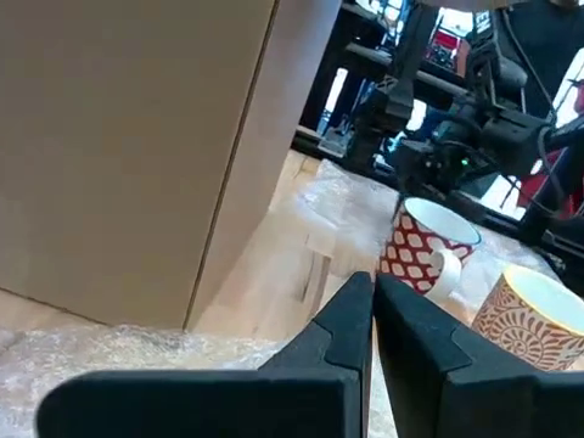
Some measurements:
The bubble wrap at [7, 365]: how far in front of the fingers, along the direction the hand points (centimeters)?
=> 7.8 centimeters
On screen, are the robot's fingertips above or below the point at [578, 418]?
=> above
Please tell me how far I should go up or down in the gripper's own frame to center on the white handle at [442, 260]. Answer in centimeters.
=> 9.4 centimeters down
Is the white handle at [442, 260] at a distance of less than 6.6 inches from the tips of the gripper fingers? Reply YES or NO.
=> NO
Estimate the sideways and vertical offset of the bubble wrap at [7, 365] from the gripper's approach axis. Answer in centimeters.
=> 19.3 centimeters left, 9.2 centimeters down
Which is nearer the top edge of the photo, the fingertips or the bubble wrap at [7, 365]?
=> the fingertips
